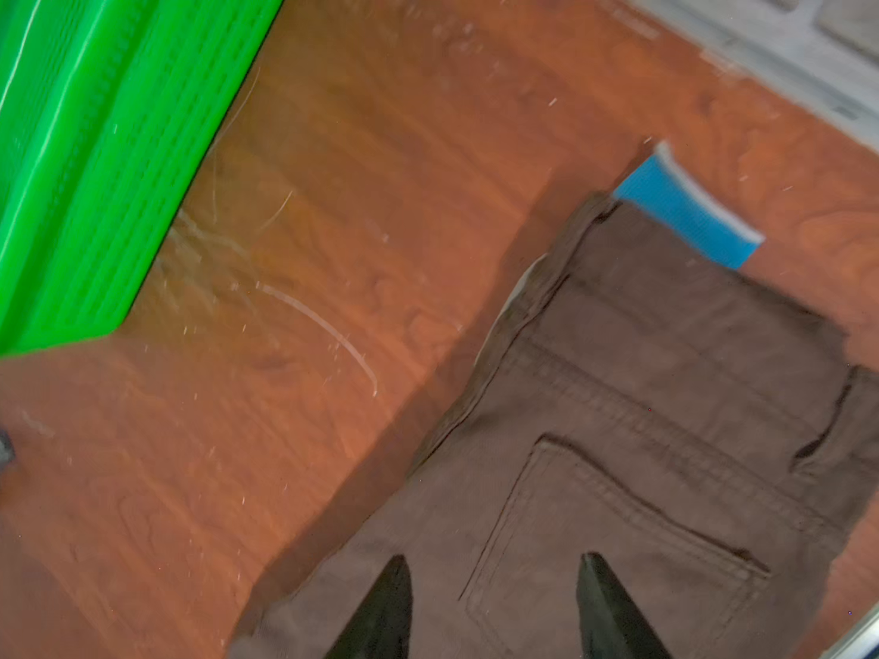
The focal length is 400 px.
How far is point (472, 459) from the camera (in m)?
0.216
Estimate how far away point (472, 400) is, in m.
0.213
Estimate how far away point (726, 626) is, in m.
0.202
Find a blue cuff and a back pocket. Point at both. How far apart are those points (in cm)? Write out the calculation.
Blue cuff: pixel (688, 204), depth ≈ 20.9 cm
Back pocket: pixel (627, 514), depth ≈ 20.1 cm
Difference across the image ≈ 15.2 cm
Depth difference = 20.9 - 20.1 = 0.8 cm
Total distance = sqrt(difference across the image^2 + depth difference^2) = sqrt(15.2^2 + 0.8^2) = 15.2 cm
